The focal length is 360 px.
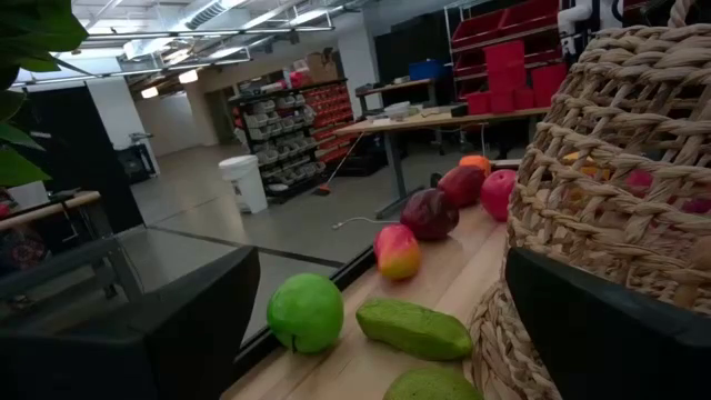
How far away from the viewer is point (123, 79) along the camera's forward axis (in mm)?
5070

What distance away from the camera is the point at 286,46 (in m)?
5.69

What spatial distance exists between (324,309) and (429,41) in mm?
4766

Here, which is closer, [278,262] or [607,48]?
[607,48]

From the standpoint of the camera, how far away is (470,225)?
600 millimetres

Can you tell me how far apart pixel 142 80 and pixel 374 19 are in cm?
353.7

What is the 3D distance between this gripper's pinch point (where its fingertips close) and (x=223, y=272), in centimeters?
4.9

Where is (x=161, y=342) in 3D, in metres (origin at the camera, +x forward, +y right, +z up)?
(0.061, -0.033, -0.024)

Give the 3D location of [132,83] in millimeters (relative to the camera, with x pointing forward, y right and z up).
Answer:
(5189, -3289, 1738)

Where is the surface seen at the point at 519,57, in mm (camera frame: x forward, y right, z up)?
(2088, 941, 854)

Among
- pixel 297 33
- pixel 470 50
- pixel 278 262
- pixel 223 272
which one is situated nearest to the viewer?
pixel 223 272

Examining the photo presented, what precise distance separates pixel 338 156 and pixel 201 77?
2813 mm

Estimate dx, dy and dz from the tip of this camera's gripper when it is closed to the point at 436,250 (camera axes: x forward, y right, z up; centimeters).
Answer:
(43.2, 10.7, -5.2)

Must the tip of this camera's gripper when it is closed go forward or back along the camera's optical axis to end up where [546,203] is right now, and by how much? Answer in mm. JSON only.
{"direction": "forward", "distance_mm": 100}

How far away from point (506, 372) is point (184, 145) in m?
6.42

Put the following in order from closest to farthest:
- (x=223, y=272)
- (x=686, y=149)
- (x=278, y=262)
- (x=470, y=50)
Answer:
(x=223, y=272), (x=686, y=149), (x=278, y=262), (x=470, y=50)

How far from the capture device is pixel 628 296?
7.3 cm

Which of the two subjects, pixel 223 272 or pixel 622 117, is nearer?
pixel 223 272

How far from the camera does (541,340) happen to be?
91 millimetres

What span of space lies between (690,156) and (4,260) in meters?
3.10

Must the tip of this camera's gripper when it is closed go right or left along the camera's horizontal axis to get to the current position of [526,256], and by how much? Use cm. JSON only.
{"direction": "right", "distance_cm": 3.6}

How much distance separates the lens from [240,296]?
9.1cm

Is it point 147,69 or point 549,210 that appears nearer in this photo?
point 549,210

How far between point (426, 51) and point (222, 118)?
3.35 metres

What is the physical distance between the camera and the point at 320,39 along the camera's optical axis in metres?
5.62

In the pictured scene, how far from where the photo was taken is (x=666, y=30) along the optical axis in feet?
0.62

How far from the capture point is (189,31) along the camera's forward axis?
5111mm
